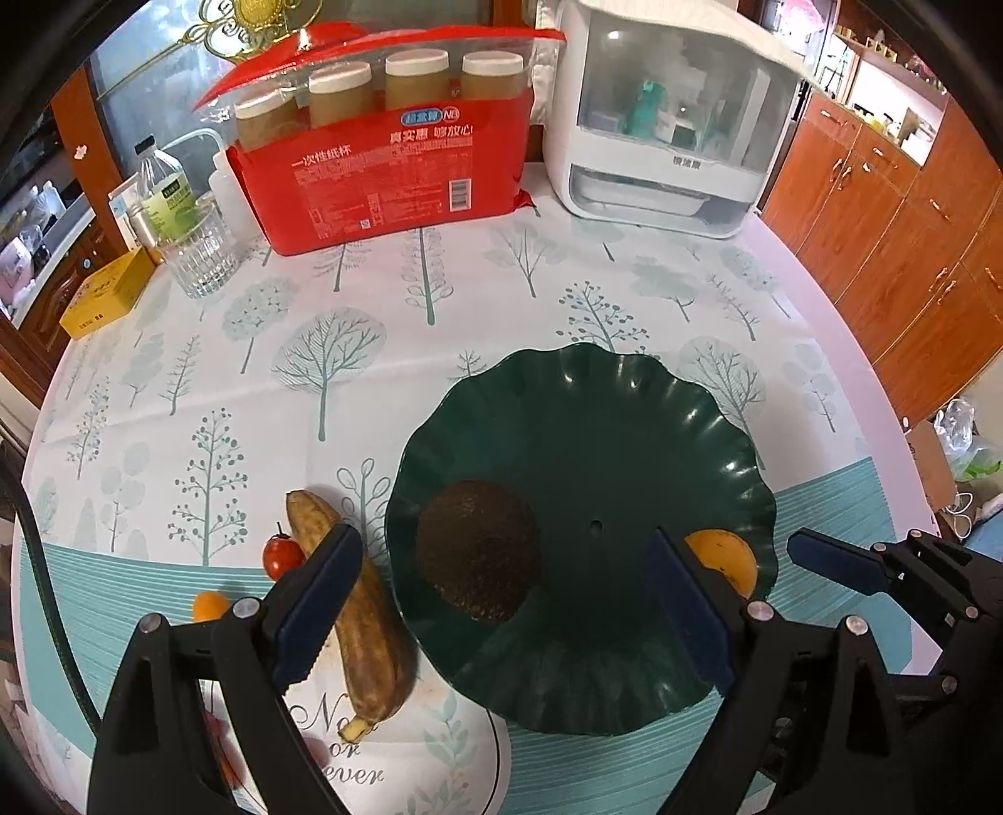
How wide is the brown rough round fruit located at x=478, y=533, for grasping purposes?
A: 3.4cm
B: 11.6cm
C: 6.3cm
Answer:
C
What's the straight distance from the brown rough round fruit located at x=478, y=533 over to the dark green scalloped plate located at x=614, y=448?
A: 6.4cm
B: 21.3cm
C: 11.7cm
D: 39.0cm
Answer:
C
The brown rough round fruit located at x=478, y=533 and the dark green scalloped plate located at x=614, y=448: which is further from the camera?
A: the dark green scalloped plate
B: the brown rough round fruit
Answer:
A
